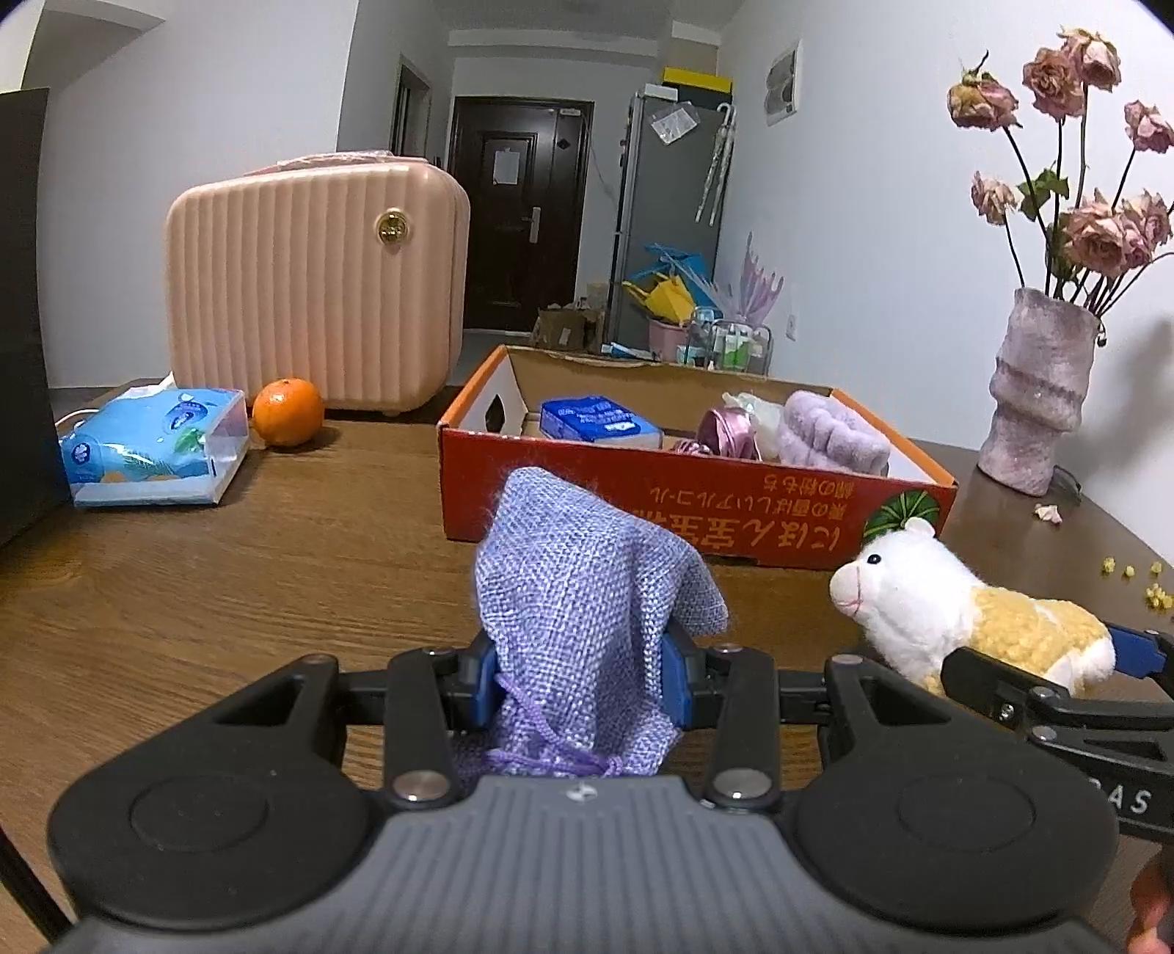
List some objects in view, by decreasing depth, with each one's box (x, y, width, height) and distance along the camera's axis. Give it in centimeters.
gray refrigerator: [605, 93, 118, 256]; 266.0 cm
dried pink rose: [971, 172, 49, 53]; 45.2 cm
pink ribbed suitcase: [167, 153, 303, 260]; 42.3 cm
orange fruit: [252, 378, 72, 70]; 40.1 cm
pink ribbon roll: [673, 407, 88, 54]; 36.2 cm
blue small box: [539, 396, 124, 53]; 36.0 cm
purple plush cloth: [778, 390, 114, 85]; 35.4 cm
red cardboard box: [439, 346, 519, 223]; 31.2 cm
blue tissue pack: [59, 388, 190, 118]; 29.5 cm
purple plush cloth: [456, 467, 272, 311]; 12.5 cm

